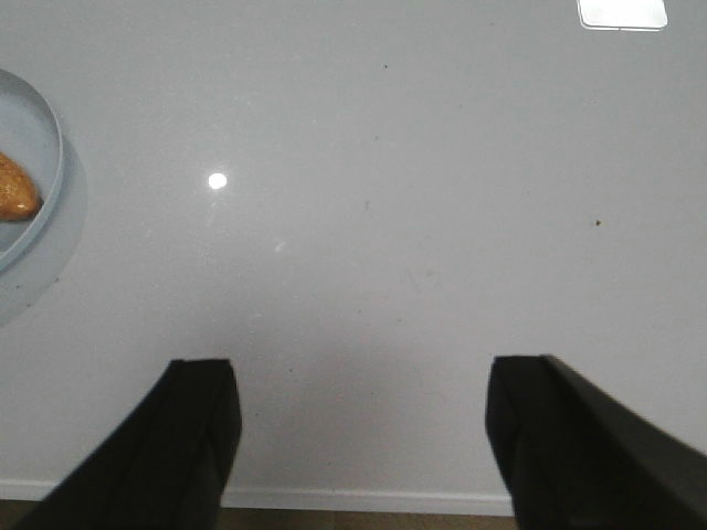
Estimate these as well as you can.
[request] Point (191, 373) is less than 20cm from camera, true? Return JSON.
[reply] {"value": true}
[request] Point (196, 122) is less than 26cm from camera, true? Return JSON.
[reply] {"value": false}
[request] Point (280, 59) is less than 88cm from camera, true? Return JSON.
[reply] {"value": true}
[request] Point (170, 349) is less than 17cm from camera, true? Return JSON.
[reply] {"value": false}
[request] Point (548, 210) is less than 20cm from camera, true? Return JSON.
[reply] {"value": false}
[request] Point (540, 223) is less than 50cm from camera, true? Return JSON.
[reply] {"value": true}
